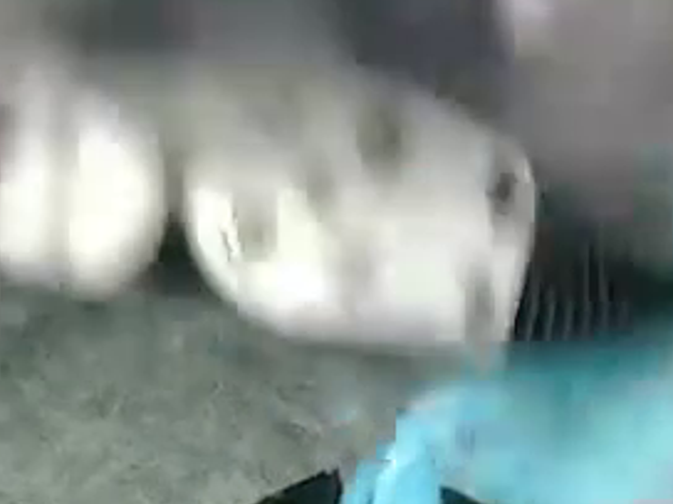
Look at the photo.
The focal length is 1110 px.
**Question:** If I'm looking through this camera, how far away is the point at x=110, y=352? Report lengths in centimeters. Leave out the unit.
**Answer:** 23.7

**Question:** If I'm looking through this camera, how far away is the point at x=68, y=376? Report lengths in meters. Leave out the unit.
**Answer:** 0.236

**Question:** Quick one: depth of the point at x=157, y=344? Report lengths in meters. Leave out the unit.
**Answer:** 0.238

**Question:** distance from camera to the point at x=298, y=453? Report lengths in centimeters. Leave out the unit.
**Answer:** 23.9

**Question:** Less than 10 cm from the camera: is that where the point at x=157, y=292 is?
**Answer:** No.

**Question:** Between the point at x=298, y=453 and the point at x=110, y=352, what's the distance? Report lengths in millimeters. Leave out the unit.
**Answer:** 44

